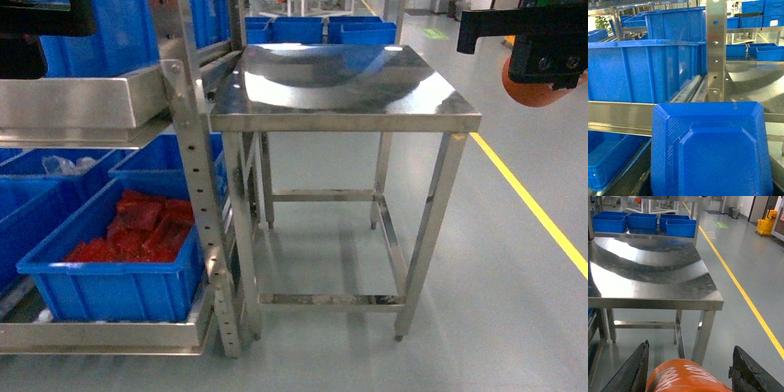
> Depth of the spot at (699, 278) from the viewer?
About 30.2 inches from the camera.
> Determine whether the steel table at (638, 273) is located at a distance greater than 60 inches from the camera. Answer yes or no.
no
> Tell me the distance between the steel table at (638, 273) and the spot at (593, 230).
That's roughly 19.2 inches.
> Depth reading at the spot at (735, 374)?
Depth: 3.7 inches.
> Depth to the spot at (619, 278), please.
Approximately 27.5 inches.
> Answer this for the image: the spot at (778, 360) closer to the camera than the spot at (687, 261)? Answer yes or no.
no
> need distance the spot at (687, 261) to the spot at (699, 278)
Just about 6.6 inches.
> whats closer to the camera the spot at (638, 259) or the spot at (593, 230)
The spot at (638, 259) is in front.
